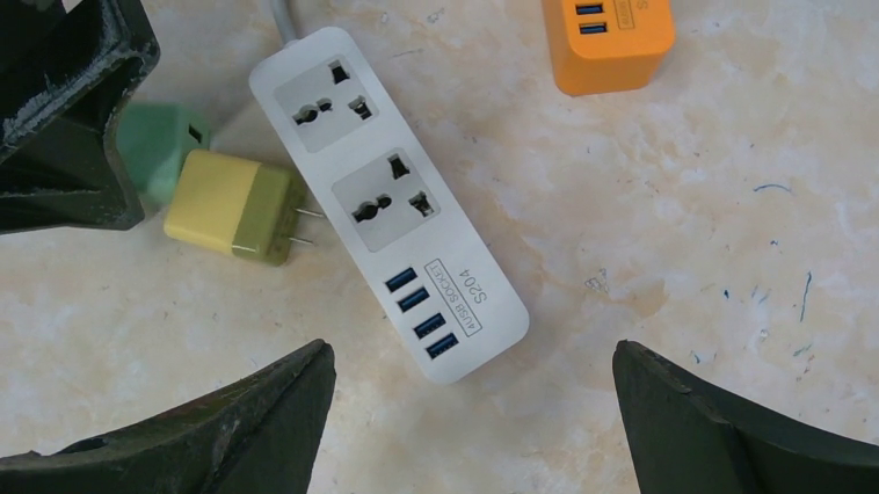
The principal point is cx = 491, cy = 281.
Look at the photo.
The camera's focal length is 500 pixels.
> Where is the yellow plug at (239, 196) located with respect to the camera? Answer as x, y, z in cm, with axes x right, y up, z backward.
(-10.4, 3.5, -20.7)
